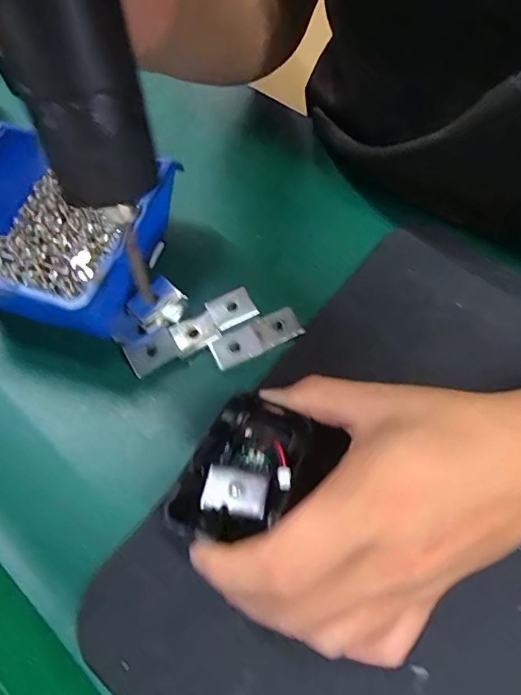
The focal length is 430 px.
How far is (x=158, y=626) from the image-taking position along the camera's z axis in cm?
18.9

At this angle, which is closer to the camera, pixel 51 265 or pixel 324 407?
pixel 324 407

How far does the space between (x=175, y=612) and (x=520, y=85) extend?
0.27 meters

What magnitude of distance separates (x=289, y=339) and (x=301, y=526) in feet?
0.41

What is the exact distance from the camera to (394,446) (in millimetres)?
159

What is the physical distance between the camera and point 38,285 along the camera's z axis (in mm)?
259

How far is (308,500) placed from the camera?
6.14 inches

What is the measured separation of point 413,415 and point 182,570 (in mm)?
126

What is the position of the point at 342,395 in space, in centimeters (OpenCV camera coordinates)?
(3.7, 2.2, 19.4)

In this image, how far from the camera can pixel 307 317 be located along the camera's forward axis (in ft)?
0.86

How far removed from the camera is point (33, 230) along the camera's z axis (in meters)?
0.27

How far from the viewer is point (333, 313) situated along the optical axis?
0.27 m

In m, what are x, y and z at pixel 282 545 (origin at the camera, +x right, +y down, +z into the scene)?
(0.007, 0.066, 0.145)

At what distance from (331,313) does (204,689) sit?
0.642ft

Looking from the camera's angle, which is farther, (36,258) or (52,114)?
(36,258)

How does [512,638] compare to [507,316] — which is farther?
[507,316]

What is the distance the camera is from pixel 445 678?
7.16 inches

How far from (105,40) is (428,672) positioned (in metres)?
0.26

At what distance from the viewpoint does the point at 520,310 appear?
0.26 m

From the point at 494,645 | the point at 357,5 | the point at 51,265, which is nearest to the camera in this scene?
the point at 494,645

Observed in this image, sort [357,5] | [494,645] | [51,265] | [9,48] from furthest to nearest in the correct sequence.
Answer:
[51,265] → [357,5] → [494,645] → [9,48]

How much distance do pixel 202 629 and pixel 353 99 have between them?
320 millimetres

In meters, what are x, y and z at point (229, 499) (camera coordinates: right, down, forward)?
(-0.014, 0.067, 0.190)
